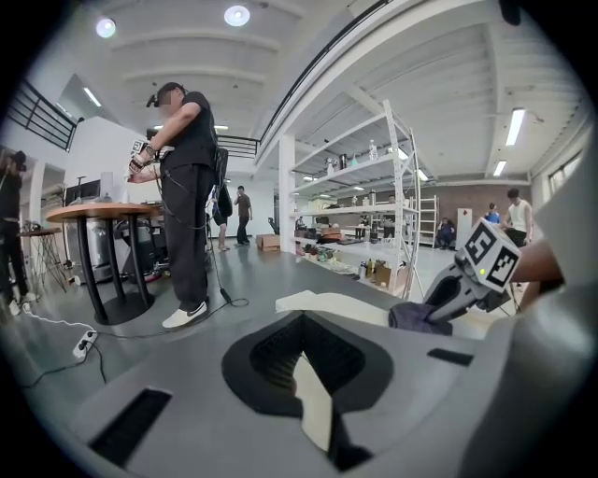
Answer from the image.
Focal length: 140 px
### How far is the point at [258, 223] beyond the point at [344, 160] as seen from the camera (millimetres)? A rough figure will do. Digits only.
4225

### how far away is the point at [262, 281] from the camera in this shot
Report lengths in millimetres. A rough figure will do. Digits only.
1396

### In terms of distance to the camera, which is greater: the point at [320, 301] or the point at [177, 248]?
point at [177, 248]

